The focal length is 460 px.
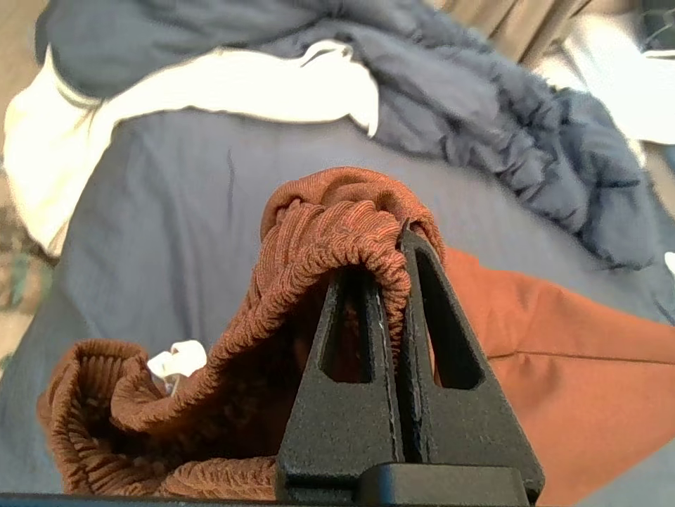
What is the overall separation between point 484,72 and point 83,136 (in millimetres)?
979

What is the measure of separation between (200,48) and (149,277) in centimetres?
43.3

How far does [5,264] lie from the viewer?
1033 millimetres

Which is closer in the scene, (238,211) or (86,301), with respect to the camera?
(86,301)

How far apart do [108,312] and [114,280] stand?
47 millimetres

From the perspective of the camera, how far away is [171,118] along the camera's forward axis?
0.75 metres

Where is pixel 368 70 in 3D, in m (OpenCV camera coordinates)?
(0.068, -0.396, 0.988)

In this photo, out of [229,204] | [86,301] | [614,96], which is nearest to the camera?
[86,301]

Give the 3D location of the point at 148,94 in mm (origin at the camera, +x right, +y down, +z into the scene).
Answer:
(-308, -259, 746)

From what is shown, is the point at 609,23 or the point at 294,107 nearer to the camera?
the point at 294,107

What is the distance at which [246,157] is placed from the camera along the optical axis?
0.79m

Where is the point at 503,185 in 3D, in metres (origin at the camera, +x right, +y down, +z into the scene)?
(0.439, -0.179, 1.197)

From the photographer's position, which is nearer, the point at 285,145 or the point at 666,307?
the point at 285,145

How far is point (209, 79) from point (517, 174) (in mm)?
796

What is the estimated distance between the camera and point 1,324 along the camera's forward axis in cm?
104.2

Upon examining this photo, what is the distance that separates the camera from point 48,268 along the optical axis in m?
1.04

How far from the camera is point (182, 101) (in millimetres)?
769

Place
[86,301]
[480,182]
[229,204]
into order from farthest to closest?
[480,182], [229,204], [86,301]

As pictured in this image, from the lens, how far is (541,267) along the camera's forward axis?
106.6 cm

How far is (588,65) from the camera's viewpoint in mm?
2000

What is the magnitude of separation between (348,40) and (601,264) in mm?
895

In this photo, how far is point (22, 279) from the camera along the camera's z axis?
1.03 meters

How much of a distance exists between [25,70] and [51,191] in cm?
88.2
